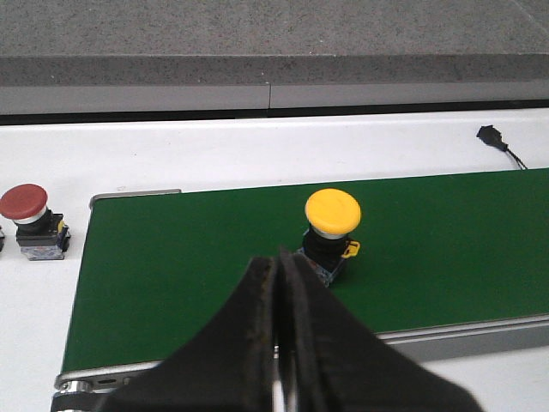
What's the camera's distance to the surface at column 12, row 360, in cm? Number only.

34.5

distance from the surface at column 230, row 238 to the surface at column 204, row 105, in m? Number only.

0.259

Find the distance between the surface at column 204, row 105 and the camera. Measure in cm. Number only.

55.8

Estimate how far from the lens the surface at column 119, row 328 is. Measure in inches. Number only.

11.8

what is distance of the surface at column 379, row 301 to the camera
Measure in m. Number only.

0.322

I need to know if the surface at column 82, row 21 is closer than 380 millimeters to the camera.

Nope.

